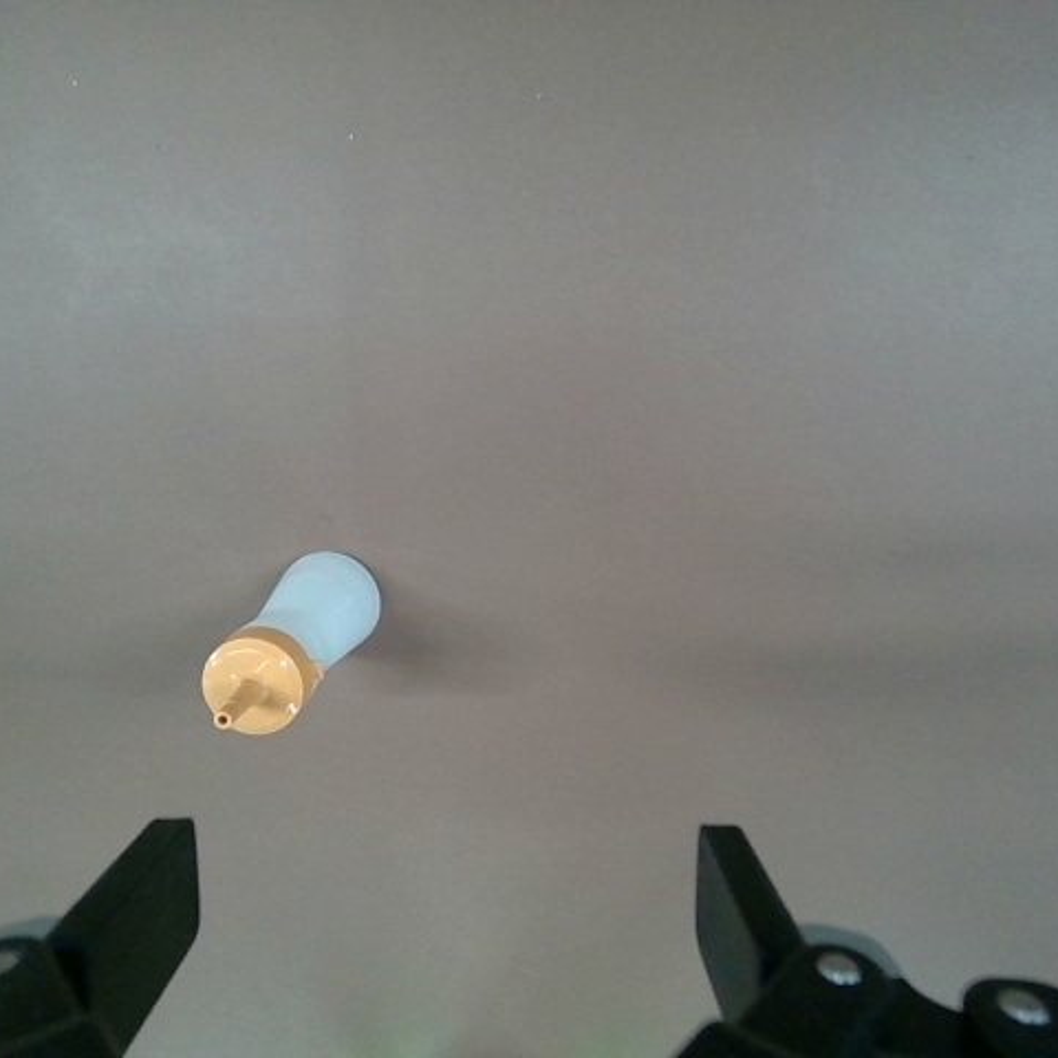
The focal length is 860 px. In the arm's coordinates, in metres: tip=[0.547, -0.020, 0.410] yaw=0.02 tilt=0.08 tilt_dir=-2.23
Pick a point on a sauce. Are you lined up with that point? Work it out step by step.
Sauce: at (298, 640)
Going straight down, the gripper lands at: (520, 511)
Gap right in the picture ~ -0.112 m
Gap up in the picture ~ -0.047 m
Picture right, in the arm's axes = (cos(yaw), sin(yaw)) = (cos(0.02), sin(0.02)) = (1.000, 0.020)
Picture up, in the arm's axes = (-sin(yaw), cos(yaw)) = (-0.020, 1.000)
Move = gap right * picture right + gap up * picture up = -0.112 * (1.000, 0.020) + (-0.047) * (-0.020, 1.000) = (-0.111, -0.049) m
New position = tip + move = (0.547, -0.020) + (-0.111, -0.049) = (0.436, -0.069) m
Length of the move = sqrt((-0.111)**2 + (-0.049)**2) = 0.121 m
Lined up (within 0.02 m)? 0.121 >= 0.02, so no
